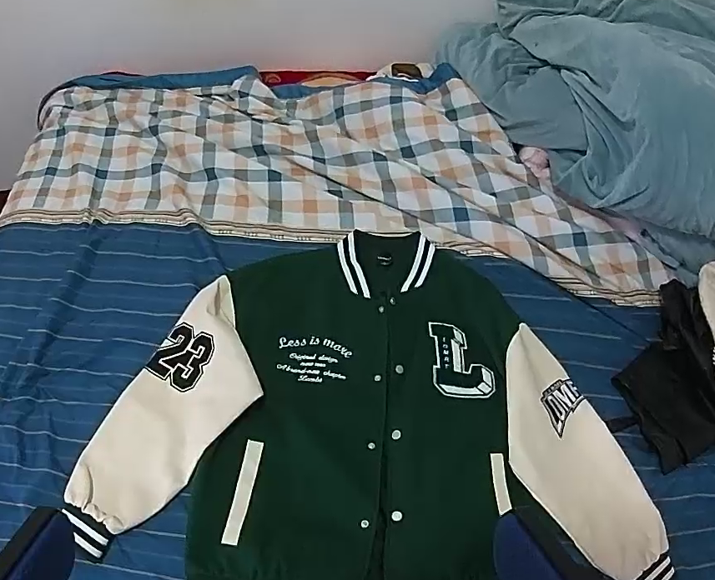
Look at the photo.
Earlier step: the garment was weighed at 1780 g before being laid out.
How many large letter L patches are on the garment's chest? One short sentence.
There is one large L patch.

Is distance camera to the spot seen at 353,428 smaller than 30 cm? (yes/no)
No

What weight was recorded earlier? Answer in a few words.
1780 g

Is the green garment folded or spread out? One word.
Spread

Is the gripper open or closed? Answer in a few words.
It is open.

